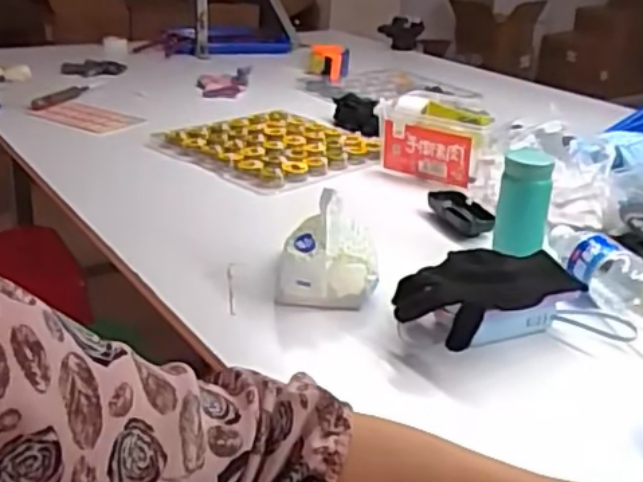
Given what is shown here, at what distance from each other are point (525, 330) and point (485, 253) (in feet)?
0.282

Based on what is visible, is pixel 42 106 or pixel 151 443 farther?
pixel 42 106

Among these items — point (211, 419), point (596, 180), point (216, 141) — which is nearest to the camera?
point (211, 419)

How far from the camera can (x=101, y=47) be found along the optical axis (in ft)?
6.117

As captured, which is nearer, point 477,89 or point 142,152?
point 142,152

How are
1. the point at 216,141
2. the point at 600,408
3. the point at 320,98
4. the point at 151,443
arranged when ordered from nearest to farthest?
the point at 151,443 → the point at 600,408 → the point at 216,141 → the point at 320,98

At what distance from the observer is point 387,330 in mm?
759

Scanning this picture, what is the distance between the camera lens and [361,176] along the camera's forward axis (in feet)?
3.831

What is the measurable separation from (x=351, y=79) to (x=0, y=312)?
1.528 m

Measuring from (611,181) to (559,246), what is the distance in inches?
6.14

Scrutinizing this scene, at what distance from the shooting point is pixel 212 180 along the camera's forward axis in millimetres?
1139

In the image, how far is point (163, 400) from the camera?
0.313 m

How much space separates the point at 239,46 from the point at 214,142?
917 millimetres

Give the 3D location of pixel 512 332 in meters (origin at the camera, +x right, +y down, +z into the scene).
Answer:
(0.186, 0.088, 0.753)

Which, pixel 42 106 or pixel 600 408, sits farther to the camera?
pixel 42 106

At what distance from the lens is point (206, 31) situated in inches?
77.73

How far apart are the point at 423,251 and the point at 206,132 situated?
459 mm

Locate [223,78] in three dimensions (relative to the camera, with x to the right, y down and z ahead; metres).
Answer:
(-0.210, -0.349, 1.622)

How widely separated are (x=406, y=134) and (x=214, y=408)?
84.9 centimetres

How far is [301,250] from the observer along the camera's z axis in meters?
0.782

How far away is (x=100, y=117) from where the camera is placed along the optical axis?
1.382 metres

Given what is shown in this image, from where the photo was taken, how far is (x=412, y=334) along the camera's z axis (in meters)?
0.750

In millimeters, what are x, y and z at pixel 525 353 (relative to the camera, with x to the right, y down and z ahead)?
(198, 108, 751)
